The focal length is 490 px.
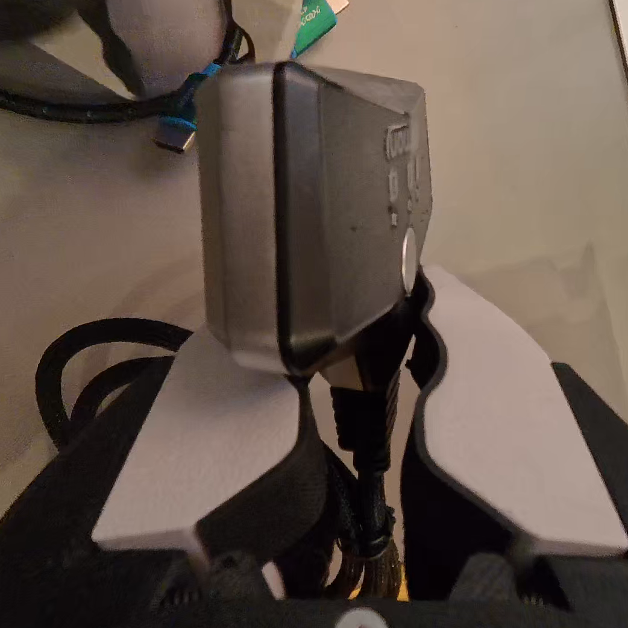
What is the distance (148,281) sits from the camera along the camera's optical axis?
206mm

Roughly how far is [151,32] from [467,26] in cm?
16.2

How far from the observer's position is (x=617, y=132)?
0.285 m

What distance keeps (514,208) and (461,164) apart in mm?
41

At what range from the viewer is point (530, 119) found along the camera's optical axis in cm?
26.5

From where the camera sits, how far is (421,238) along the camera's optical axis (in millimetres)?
118

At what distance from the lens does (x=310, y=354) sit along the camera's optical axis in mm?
67

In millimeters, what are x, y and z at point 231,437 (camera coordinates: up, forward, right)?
(-19, 78, -12)

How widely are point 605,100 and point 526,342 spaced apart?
0.891 ft

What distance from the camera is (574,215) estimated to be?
0.898ft

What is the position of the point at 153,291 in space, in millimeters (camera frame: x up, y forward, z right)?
(9, 207, -64)

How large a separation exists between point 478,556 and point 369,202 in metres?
0.055

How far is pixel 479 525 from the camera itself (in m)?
0.064

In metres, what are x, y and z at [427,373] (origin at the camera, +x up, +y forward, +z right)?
(-0.013, 0.100, 0.024)

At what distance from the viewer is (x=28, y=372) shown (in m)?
0.194

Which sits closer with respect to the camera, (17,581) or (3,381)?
(17,581)

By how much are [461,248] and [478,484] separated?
201 millimetres

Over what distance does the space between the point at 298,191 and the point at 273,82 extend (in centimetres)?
1.3

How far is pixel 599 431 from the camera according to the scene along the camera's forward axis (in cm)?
7.4
